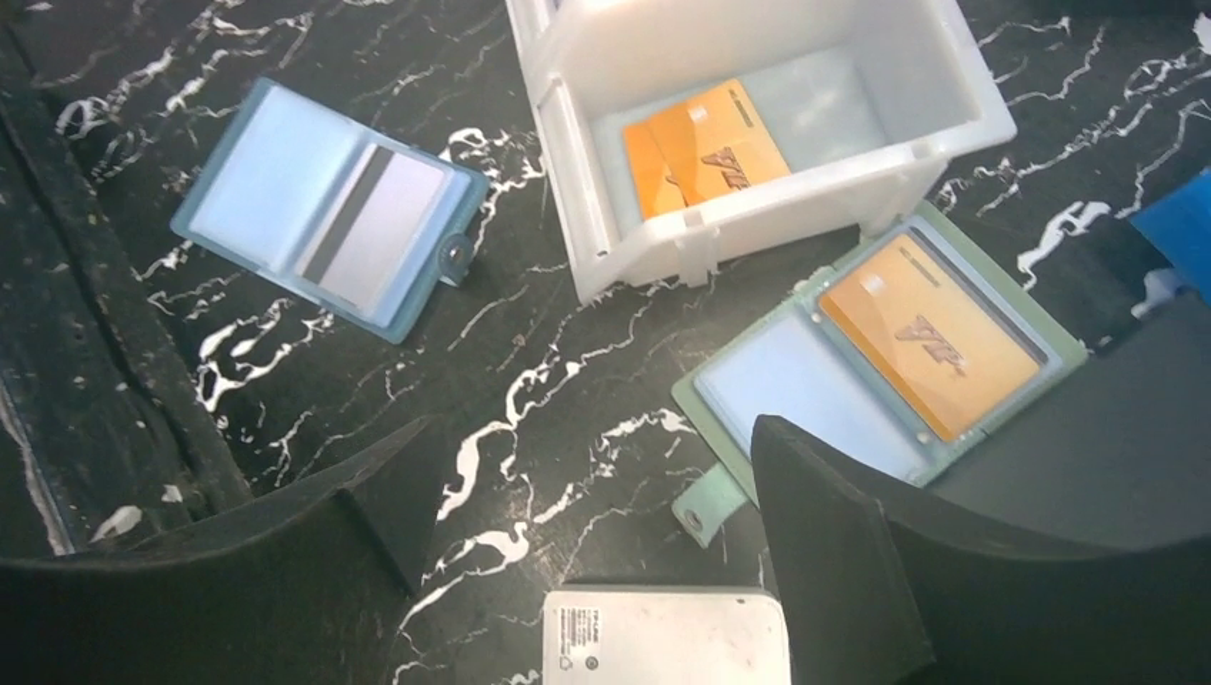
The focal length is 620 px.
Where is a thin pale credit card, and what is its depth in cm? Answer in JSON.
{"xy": [951, 357], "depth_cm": 27.9}
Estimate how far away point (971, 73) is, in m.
0.234
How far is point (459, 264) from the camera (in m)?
0.306
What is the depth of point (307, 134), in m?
0.351
